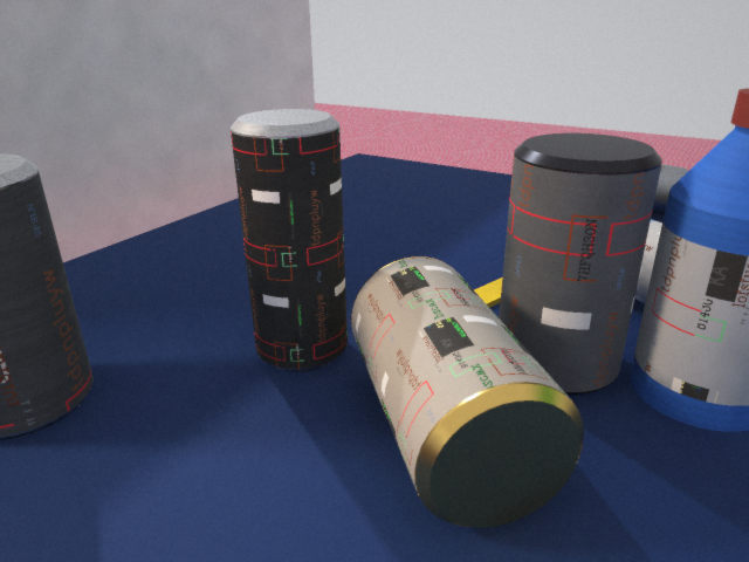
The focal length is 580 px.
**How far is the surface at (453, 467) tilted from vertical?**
0 degrees.

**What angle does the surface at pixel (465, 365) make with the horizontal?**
16 degrees.

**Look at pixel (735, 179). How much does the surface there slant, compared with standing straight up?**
34 degrees.

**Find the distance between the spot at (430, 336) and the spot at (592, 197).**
9 centimetres.

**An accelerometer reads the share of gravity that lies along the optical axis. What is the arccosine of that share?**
64 degrees.

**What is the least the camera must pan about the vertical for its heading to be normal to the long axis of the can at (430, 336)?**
76 degrees.

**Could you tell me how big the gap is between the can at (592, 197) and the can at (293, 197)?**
8 centimetres.

